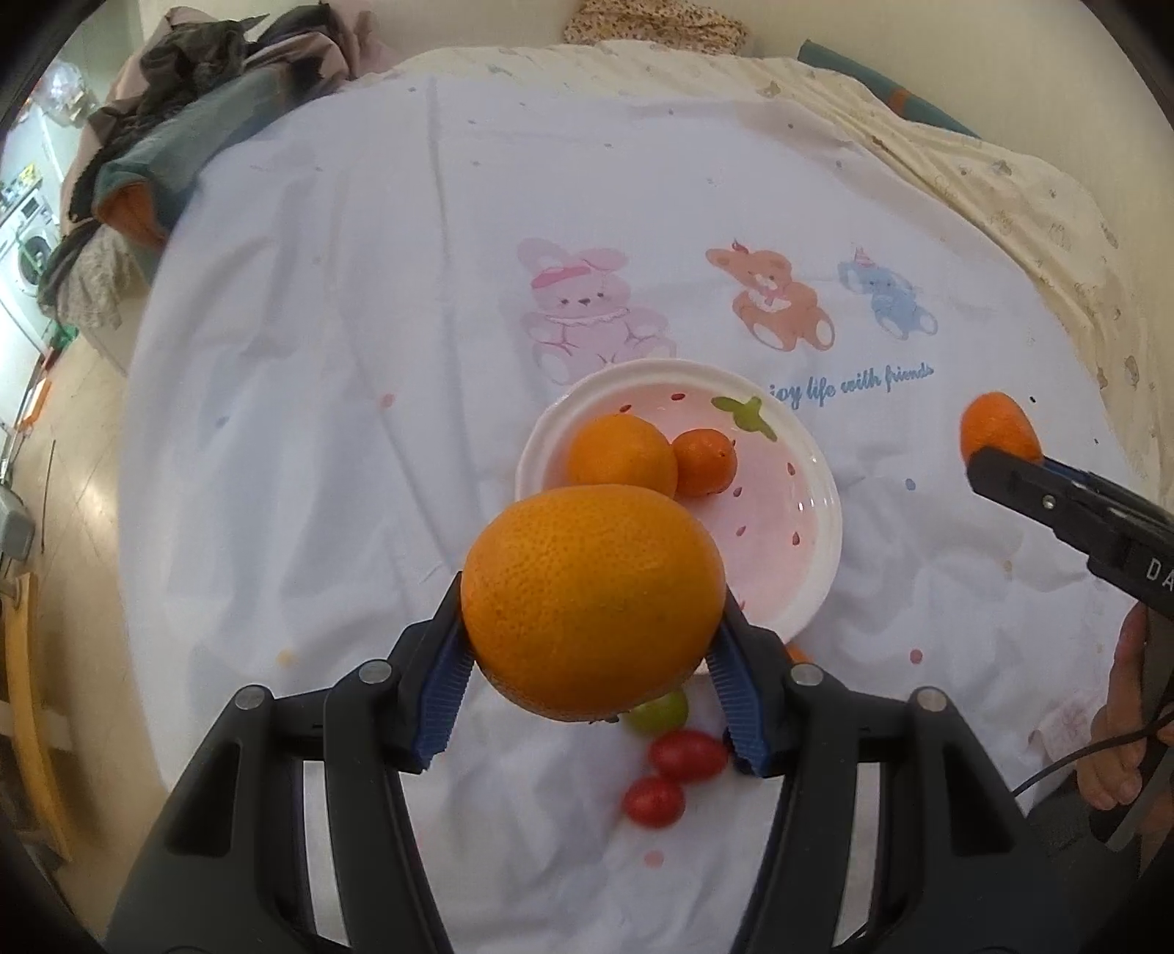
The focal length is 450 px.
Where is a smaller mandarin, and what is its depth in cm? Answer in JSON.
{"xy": [705, 463], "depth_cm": 25.3}
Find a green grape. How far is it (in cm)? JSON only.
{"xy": [661, 712], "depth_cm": 19.8}
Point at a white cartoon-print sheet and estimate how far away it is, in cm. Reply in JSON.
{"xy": [367, 368], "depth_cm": 28.0}
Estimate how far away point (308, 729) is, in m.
0.062
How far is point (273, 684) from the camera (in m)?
0.174
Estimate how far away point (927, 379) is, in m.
0.336
